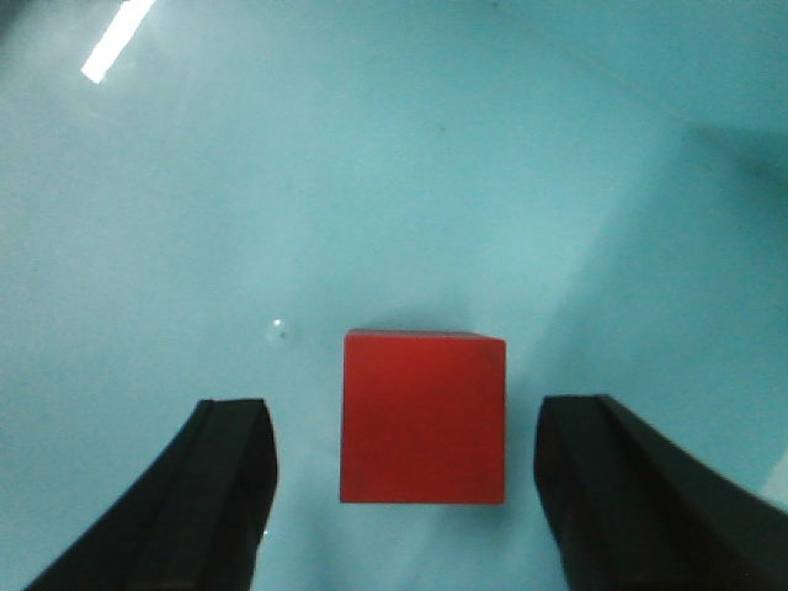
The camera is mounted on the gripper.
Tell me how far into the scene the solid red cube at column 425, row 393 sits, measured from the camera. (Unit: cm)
14.2
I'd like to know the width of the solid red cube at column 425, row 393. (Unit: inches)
1.5
